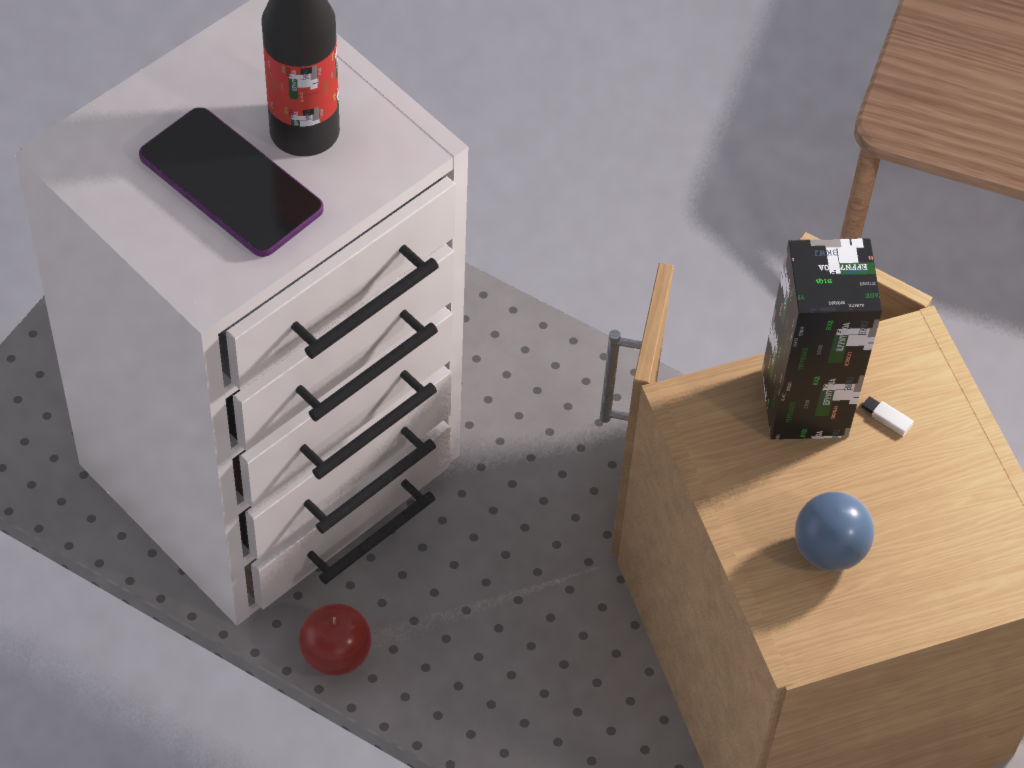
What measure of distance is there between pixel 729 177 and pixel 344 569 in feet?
4.957

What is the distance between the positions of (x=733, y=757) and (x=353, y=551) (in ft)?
1.390

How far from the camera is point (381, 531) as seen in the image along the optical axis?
242.2cm

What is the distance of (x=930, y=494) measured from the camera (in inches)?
85.31

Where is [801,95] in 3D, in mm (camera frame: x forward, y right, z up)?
(3842, 444, 443)

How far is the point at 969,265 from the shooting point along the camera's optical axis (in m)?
3.671

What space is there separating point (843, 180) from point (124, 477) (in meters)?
1.634

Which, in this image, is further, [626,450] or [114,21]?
[114,21]

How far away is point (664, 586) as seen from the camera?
2327 mm

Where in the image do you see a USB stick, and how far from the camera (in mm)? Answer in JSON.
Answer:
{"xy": [888, 415], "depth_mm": 2201}

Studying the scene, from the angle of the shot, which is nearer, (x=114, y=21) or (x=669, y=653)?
(x=669, y=653)

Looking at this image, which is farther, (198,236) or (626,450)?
(626,450)

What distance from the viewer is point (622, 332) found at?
141.09 inches

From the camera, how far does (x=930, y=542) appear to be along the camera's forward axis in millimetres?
2140

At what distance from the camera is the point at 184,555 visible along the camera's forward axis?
242.6 centimetres

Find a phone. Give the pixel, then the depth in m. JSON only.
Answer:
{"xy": [231, 181], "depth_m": 2.095}

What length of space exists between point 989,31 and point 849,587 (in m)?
1.401

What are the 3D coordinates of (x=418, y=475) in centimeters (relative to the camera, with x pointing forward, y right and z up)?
(247.5, -9.2, -9.0)

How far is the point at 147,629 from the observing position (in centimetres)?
329.3
